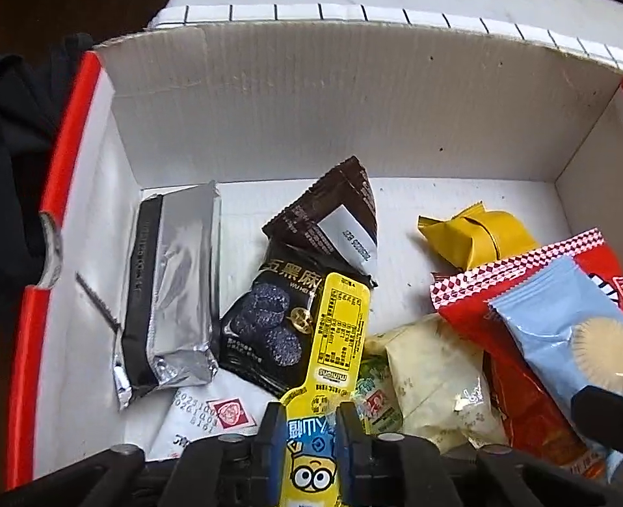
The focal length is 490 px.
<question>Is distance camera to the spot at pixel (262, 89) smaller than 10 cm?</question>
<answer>No.</answer>
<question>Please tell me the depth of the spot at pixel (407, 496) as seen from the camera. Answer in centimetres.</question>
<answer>7.5</answer>
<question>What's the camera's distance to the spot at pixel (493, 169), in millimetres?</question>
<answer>293</answer>
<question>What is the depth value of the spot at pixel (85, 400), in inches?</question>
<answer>6.6</answer>
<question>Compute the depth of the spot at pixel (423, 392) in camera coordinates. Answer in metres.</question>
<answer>0.187</answer>
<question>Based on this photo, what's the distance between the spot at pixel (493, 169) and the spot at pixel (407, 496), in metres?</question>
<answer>0.258</answer>
